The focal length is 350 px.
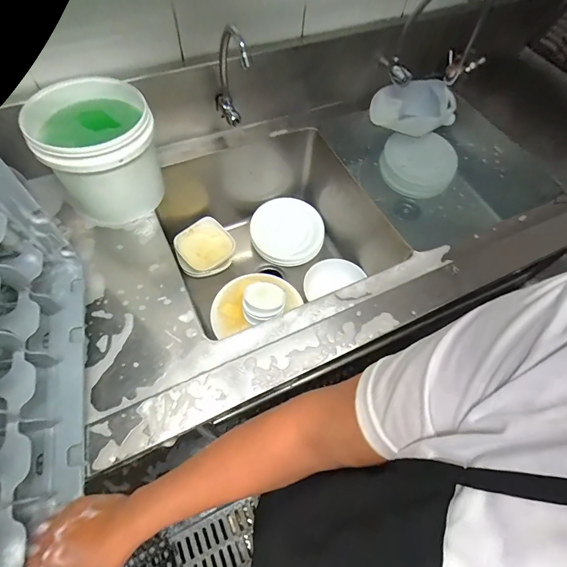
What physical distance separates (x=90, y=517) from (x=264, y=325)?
0.371 metres

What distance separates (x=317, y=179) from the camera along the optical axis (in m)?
1.051

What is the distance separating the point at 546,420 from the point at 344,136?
1.021 metres

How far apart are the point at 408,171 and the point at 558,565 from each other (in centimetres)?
106.3

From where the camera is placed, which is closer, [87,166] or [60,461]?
[60,461]

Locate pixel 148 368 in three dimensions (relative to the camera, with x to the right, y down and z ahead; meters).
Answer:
(-0.242, 0.152, 0.617)

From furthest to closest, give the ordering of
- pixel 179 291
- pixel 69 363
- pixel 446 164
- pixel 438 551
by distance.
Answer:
pixel 446 164 > pixel 179 291 > pixel 69 363 > pixel 438 551

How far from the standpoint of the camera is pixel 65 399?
1.792 feet

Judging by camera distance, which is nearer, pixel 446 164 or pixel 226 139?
pixel 226 139

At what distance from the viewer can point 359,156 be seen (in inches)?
43.23

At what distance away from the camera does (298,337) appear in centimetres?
62.7

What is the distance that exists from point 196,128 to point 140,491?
905 millimetres

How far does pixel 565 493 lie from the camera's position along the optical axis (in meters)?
0.158

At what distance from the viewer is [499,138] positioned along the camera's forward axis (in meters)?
1.082

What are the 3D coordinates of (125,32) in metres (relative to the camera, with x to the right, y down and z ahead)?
(-0.364, -0.578, 0.796)

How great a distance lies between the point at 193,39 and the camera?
2.475 feet

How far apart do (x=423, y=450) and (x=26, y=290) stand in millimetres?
561

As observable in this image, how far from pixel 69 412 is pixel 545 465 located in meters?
0.604

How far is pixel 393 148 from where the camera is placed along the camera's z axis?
1.065 m

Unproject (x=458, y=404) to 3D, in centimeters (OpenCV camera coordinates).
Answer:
(11.6, 8.0, 22.8)

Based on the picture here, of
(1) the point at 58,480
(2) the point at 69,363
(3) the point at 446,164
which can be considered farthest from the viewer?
(3) the point at 446,164

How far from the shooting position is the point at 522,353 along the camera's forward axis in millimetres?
200

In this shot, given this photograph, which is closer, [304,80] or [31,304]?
[31,304]
